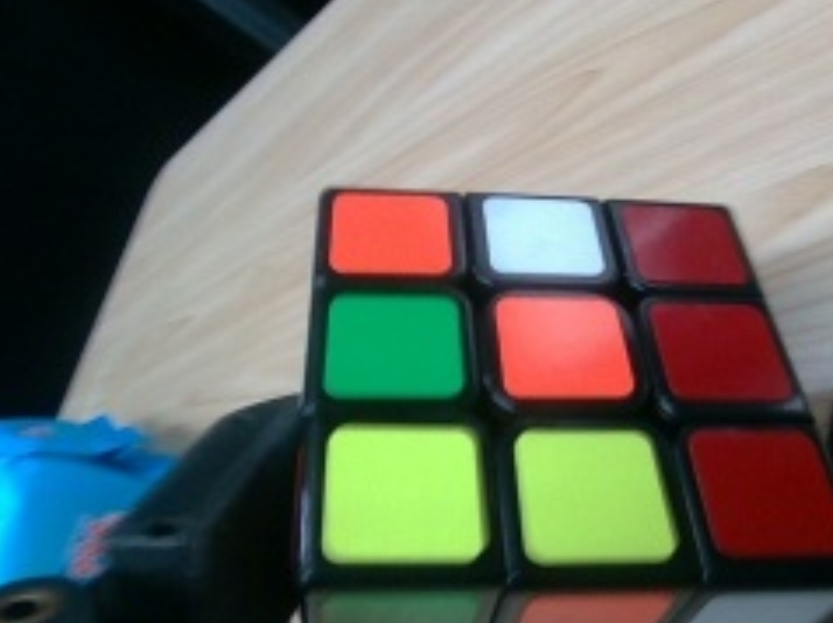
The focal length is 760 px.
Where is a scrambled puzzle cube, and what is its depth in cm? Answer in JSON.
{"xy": [575, 530], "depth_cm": 7.4}
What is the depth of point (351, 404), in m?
0.08
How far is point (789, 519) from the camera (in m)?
0.08
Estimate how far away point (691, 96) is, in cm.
17.2
